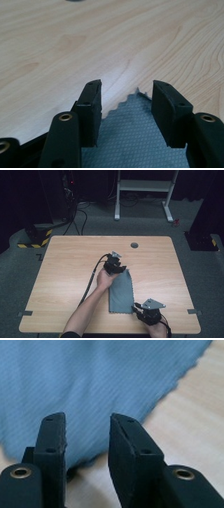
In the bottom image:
Query: How far is it from the grey cloth @ (83, 357) over to pixel (199, 435) in cm?
Result: 9.0
Query: How far is it from pixel (86, 466) over to pixel (214, 410) in cm?
Result: 8.5
Query: How far is it from pixel (133, 447) over to pixel (208, 441) in cm?
Result: 8.2
Query: How far is it from pixel (29, 490) over to pixel (75, 370) in cm?
Result: 12.2
Query: Give me the depth of the grey cloth @ (83, 357). Report lengths in cm.
Result: 17.6
